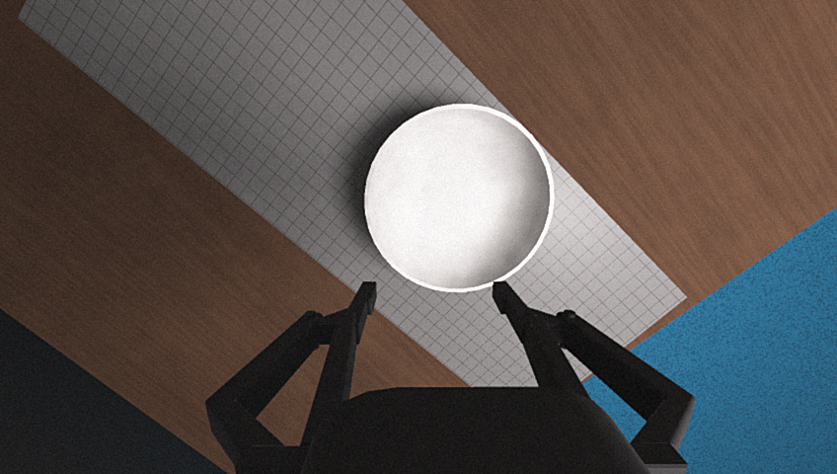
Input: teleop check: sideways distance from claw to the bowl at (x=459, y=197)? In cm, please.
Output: right 3.0 cm
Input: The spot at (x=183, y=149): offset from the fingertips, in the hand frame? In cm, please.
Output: left 22.0 cm, up 7.1 cm, forward 14.4 cm
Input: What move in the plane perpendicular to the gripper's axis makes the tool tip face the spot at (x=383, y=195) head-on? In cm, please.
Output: left 3.7 cm, up 3.4 cm
